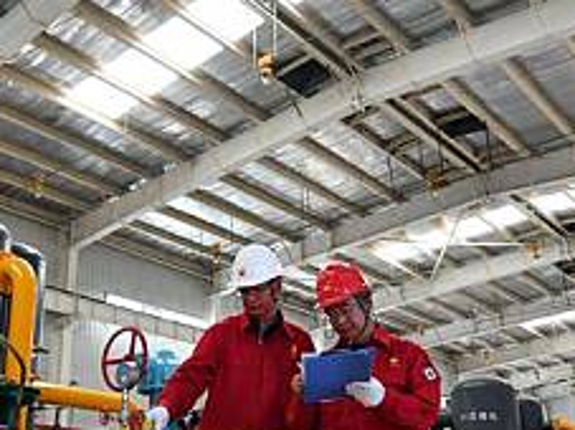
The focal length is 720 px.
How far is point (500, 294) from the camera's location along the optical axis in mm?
16379

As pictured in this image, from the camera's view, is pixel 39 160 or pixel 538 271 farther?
pixel 538 271

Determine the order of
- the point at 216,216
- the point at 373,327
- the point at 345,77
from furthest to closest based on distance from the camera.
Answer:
the point at 216,216
the point at 345,77
the point at 373,327

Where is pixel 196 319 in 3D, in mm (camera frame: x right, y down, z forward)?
(-1820, 2063, 13886)

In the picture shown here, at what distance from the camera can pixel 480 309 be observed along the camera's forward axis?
56.2 feet

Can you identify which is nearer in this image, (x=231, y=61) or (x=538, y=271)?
(x=231, y=61)

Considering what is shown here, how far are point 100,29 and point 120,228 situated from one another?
487 centimetres

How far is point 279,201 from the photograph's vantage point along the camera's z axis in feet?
38.3

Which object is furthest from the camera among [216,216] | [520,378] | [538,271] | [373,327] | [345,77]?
[520,378]

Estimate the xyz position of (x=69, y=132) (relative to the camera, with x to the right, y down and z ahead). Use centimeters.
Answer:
(-294, -110, 949)

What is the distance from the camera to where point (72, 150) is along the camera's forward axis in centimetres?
1002

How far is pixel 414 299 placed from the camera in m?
14.1

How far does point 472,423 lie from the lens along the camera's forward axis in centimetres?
850

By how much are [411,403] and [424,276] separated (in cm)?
1235

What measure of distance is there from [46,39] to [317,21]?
288cm

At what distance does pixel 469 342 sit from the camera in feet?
65.1

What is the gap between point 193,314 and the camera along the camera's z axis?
13864 mm

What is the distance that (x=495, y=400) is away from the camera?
8615 mm

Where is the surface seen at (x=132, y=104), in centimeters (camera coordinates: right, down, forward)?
(-195, -135, 895)

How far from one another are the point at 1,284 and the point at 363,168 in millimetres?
7012

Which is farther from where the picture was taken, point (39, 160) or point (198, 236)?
point (198, 236)

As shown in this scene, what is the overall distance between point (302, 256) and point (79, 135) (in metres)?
4.60

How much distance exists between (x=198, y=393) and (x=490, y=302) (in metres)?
15.0
